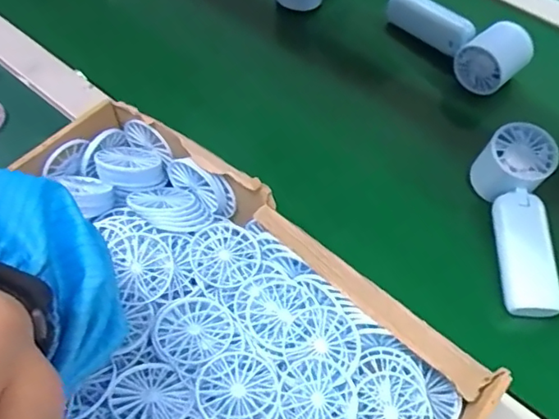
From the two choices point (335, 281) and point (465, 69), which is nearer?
point (335, 281)

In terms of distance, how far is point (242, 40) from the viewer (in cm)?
81.8

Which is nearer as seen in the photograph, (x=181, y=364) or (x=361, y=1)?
(x=181, y=364)

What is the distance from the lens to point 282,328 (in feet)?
1.213

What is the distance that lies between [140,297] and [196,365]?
69 millimetres

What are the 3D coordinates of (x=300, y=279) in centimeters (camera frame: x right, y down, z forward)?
(1.4, 4.9, 39.2)

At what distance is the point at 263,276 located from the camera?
39.6cm

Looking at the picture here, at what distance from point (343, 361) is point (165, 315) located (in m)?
0.121

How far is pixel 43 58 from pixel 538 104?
28.44 inches

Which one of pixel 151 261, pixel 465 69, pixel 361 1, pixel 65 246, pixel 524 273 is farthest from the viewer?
pixel 361 1

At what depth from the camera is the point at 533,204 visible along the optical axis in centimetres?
45.8

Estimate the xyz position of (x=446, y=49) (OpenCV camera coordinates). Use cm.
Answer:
(17.1, -16.4, 57.5)

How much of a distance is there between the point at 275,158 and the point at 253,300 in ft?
2.193

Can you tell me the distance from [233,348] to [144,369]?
58 millimetres

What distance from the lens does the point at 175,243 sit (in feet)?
1.335

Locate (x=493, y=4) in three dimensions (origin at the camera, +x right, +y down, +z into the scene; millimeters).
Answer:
(290, -278, 760)

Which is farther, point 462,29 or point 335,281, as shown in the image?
point 462,29

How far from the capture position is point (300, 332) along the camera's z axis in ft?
1.213

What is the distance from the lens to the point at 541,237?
0.448 m

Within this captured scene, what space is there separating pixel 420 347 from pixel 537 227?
0.164 m

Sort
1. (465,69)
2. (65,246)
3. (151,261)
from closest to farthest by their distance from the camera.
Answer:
(65,246)
(151,261)
(465,69)

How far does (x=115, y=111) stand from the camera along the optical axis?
0.426 metres

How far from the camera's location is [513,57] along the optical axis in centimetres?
55.1
